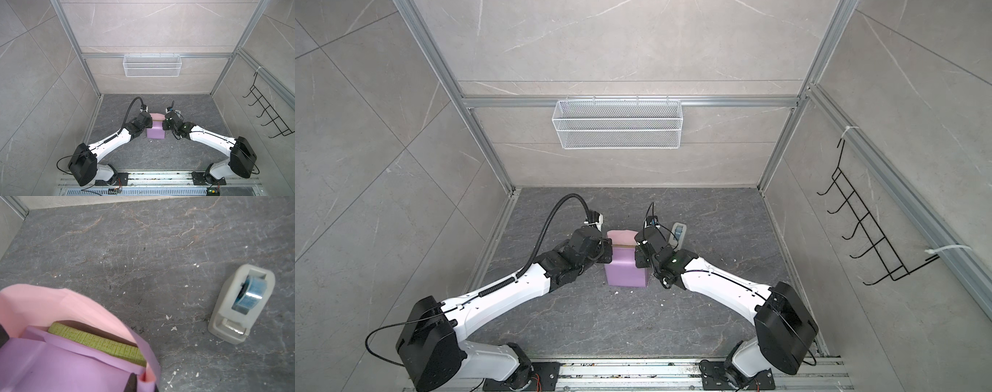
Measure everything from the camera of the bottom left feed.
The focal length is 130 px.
> What distance along the pointing axis separates the jaws from the tape dispenser at x=223, y=313 (inches)?
4.6 inches
> To get my fingers lined up with the tape dispenser at x=223, y=313, which way and how far do I move sideways (inches)?
5.4 inches right
